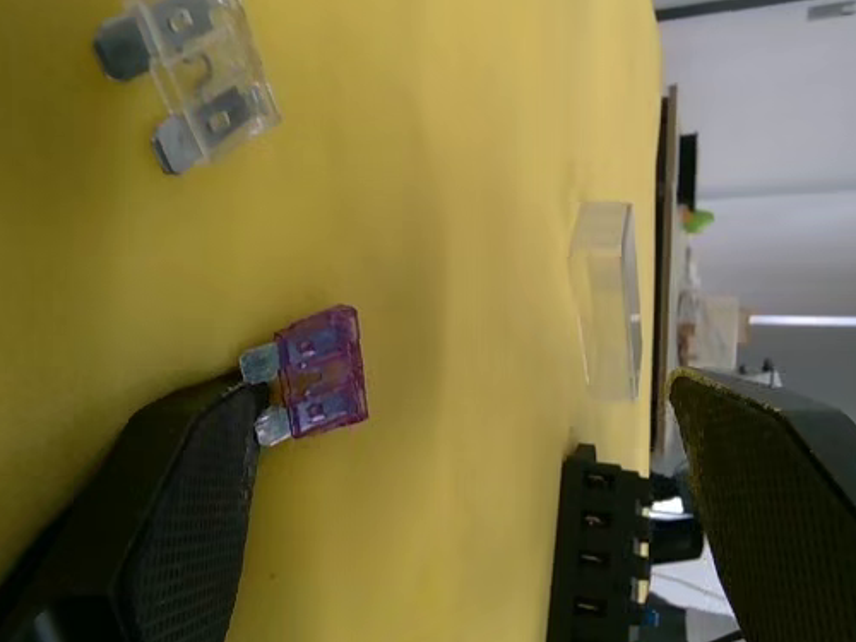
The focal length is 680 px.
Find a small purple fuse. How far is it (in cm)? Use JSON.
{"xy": [312, 355], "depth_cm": 9.2}
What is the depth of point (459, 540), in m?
0.153
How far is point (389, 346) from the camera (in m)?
0.120
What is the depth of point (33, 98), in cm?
6.1
